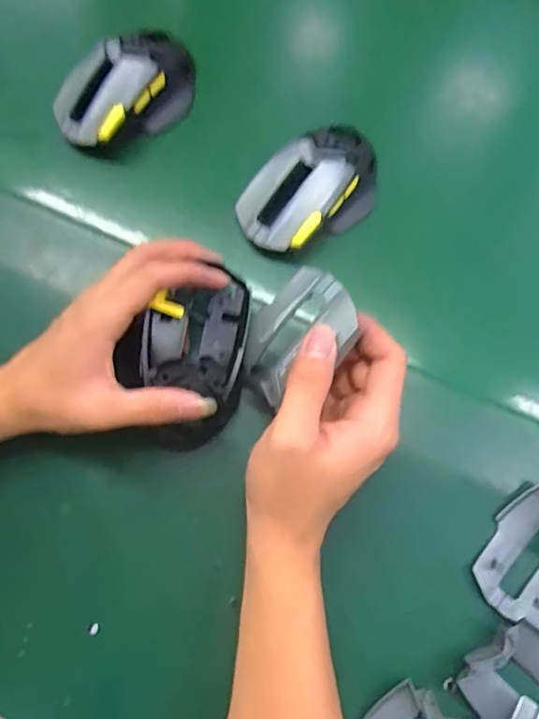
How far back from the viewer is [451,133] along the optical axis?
116.5cm

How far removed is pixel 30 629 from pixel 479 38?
107.7 cm

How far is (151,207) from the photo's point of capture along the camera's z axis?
498 millimetres

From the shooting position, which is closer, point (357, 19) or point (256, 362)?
point (256, 362)

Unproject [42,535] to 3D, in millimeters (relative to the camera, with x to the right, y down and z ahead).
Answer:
(-145, 112, 336)

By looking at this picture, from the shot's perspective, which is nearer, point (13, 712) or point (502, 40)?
point (13, 712)

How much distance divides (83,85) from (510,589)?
0.447m

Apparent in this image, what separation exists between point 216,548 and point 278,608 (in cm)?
6.8

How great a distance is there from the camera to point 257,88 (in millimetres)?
879

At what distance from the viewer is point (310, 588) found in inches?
10.96

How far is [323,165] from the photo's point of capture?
0.359 meters

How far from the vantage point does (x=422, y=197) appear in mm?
1370

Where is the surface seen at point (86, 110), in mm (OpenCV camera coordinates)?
(-133, -182, 384)

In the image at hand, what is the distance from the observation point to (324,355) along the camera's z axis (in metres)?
0.273

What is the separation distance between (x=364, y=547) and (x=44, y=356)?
225 mm

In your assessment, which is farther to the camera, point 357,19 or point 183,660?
point 357,19

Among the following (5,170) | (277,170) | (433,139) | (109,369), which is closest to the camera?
(109,369)

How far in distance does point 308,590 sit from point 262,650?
0.134 feet

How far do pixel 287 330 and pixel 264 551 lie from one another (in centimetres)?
12.1

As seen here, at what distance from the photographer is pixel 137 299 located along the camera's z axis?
0.986 feet

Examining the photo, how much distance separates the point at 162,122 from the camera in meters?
0.401

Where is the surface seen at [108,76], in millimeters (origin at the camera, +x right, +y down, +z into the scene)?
(-115, -202, 376)

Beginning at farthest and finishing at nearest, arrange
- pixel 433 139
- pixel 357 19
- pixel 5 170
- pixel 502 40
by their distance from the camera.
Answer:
pixel 433 139
pixel 502 40
pixel 357 19
pixel 5 170
